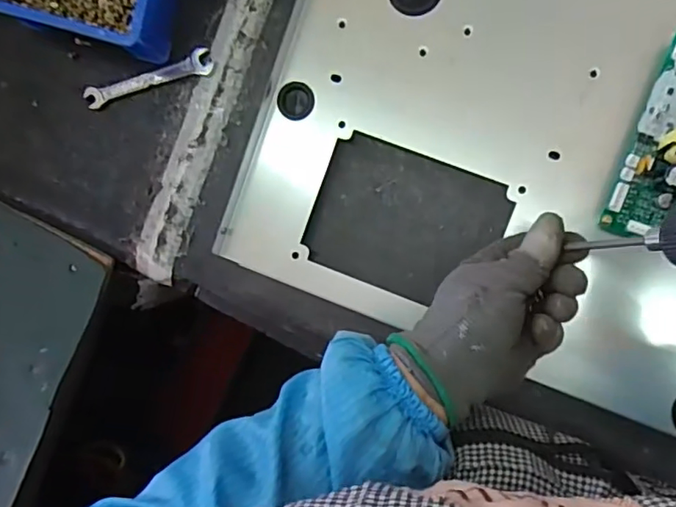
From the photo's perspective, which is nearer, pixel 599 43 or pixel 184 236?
pixel 599 43

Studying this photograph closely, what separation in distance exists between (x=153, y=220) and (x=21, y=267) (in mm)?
144

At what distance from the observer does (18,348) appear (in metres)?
0.55

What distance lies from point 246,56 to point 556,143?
269 millimetres

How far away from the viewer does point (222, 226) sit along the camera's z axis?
1.544ft

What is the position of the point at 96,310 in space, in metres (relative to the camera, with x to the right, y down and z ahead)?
(-0.218, 0.054, 0.537)

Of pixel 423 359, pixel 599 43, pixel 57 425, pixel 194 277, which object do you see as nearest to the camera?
pixel 423 359

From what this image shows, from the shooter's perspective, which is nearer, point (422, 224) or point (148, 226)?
point (422, 224)

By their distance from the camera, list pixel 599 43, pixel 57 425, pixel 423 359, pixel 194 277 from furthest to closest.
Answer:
pixel 57 425 → pixel 194 277 → pixel 599 43 → pixel 423 359

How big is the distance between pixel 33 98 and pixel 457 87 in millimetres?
380

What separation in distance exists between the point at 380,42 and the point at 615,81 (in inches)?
7.23

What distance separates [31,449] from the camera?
0.54 m

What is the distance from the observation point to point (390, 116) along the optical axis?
45.8cm

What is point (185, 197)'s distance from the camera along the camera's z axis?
509 mm

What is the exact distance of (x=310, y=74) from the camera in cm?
46.7

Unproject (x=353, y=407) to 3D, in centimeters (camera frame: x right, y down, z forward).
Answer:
(0.9, 8.6, 30.5)

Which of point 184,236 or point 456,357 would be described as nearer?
point 456,357

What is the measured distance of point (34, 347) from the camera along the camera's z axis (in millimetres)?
543

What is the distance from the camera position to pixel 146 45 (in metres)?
0.49

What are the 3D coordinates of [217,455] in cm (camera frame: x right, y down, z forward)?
(-6.6, 11.3, 31.2)

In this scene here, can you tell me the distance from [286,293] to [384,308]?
0.08 metres

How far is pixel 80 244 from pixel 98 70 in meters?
0.15

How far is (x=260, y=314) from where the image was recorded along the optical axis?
1.609 ft
